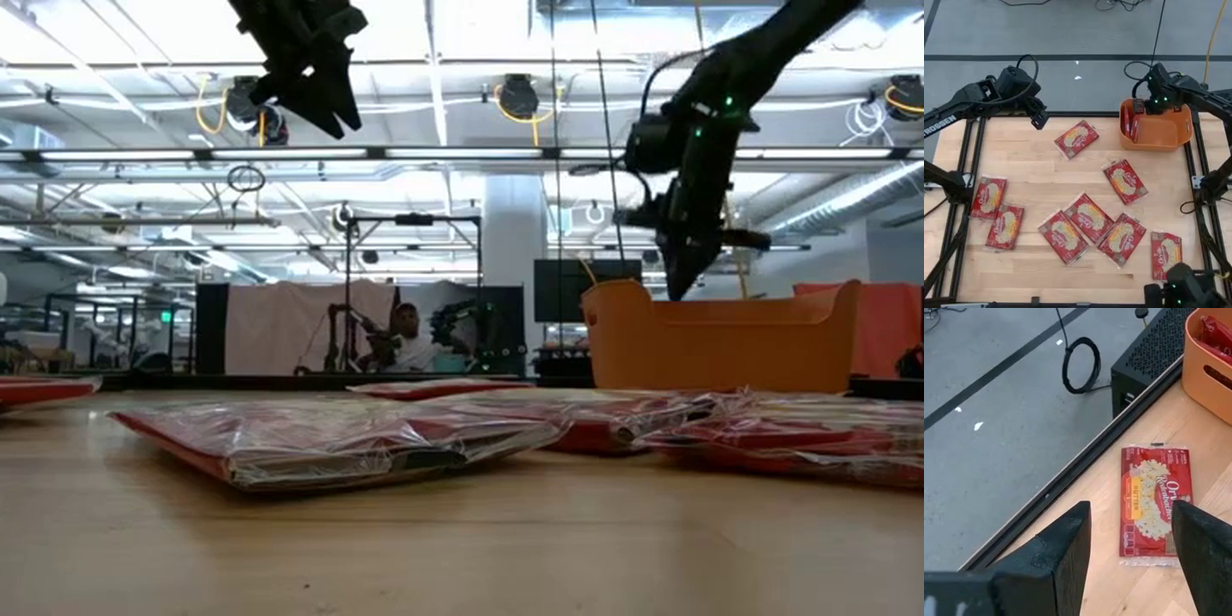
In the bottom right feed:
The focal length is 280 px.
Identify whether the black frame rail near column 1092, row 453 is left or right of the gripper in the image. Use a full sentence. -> To reach the black frame rail near column 1092, row 453, the hand has to go left.
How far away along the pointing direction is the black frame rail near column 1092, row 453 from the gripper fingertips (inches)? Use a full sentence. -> The remaining forward travel before the fingers are even with the black frame rail near column 1092, row 453 is 12.0 inches.
